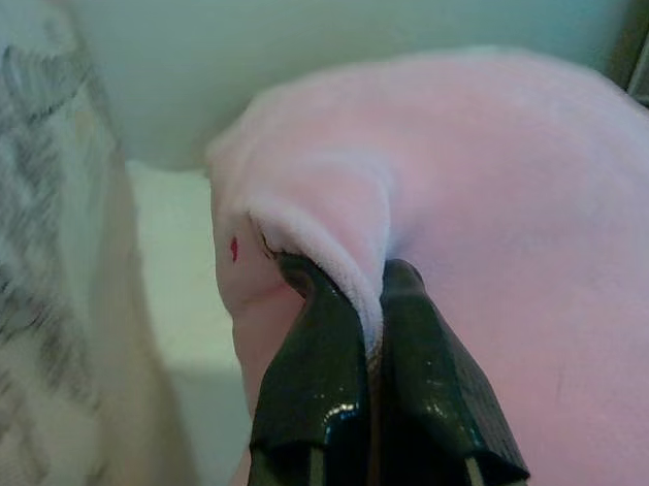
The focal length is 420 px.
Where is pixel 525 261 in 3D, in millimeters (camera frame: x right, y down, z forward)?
(53, 5, 110)

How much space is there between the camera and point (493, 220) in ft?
0.382

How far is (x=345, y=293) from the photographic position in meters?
0.072

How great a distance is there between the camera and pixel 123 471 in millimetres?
317

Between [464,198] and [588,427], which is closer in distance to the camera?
[588,427]

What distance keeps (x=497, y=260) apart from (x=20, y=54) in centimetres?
48.6

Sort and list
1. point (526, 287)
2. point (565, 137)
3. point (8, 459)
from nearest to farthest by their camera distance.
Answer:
point (526, 287) < point (565, 137) < point (8, 459)

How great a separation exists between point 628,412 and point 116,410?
0.388 m

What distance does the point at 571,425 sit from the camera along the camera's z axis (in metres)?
0.081

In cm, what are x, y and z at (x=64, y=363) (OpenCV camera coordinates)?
(-17.2, 8.0, 27.8)

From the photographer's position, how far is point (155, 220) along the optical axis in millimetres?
900

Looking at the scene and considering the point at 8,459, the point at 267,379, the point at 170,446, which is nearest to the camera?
the point at 267,379

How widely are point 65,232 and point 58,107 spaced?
8.65 inches

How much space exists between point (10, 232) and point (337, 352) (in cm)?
26.4

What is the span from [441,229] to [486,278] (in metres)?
0.017

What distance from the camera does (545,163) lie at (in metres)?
0.128

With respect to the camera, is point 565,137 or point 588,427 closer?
point 588,427

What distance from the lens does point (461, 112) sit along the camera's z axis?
5.46 inches

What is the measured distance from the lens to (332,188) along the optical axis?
0.321 ft

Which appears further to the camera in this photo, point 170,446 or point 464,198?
point 170,446

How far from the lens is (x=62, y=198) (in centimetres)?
40.8

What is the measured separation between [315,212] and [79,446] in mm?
261

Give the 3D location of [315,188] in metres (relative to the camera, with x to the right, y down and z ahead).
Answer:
(-0.002, -0.012, 0.097)
